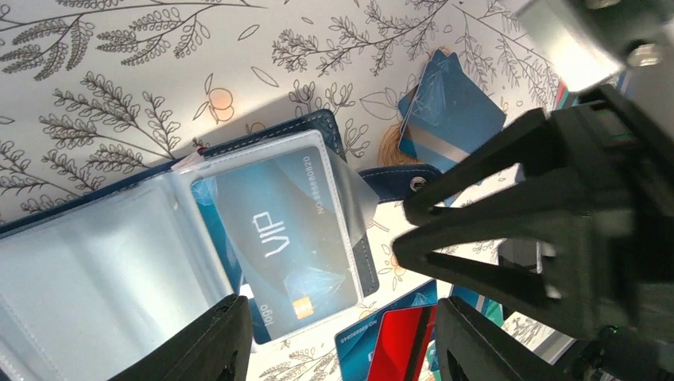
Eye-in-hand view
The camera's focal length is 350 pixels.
width of the blue credit card at (265, 204)?
Around 54 millimeters.
Identify the one closer to the camera: the blue credit card at (265, 204) or the red credit card at (408, 323).
The blue credit card.
